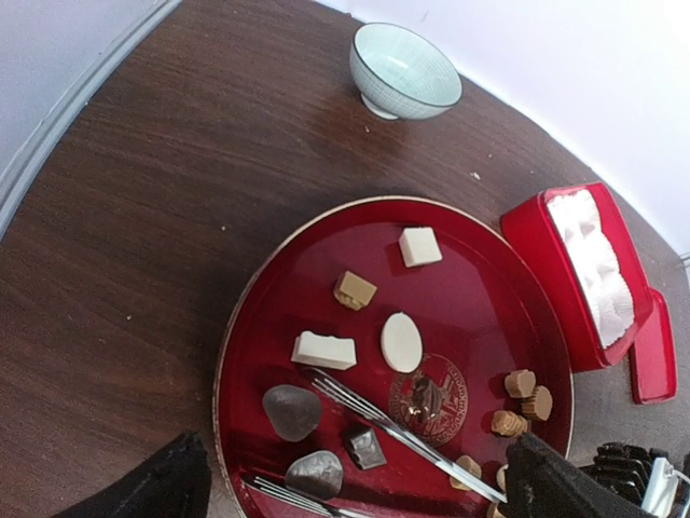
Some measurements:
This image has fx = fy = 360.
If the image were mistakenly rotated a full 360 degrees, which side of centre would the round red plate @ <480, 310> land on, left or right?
right
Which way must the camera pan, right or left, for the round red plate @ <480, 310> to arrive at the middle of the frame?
right
